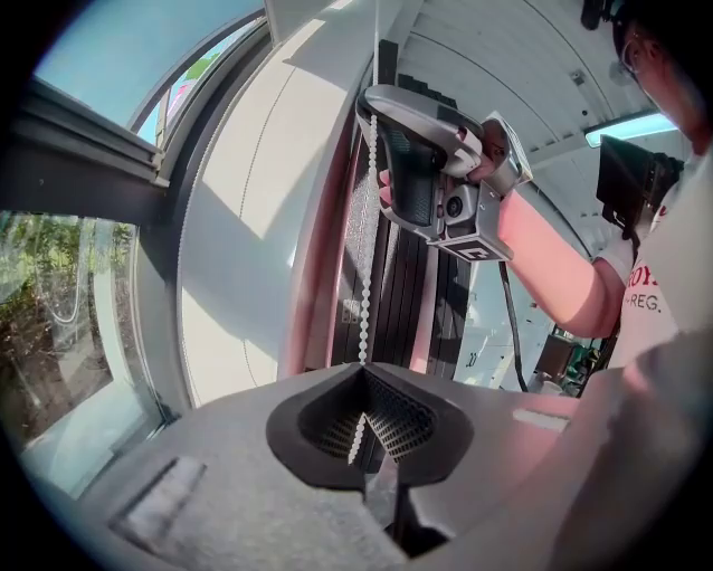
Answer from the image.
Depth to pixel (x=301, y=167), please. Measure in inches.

9.7 inches

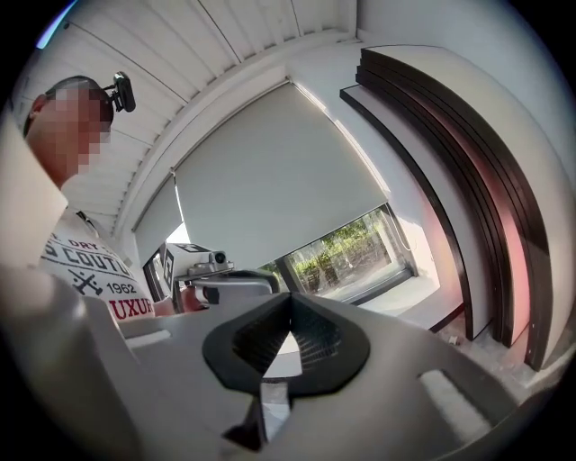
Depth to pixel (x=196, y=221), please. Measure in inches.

46.6 inches

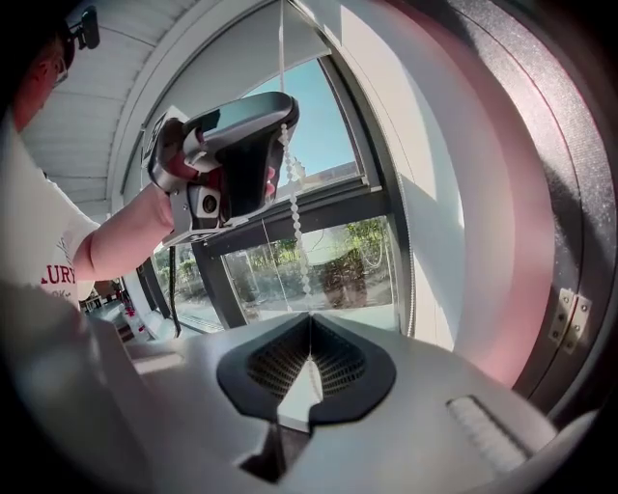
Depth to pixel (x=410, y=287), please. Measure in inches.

14.9 inches

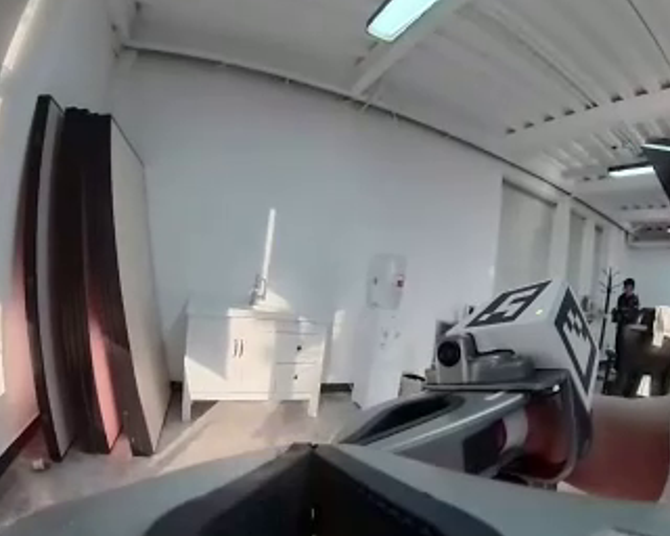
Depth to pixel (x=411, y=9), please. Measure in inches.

53.9 inches

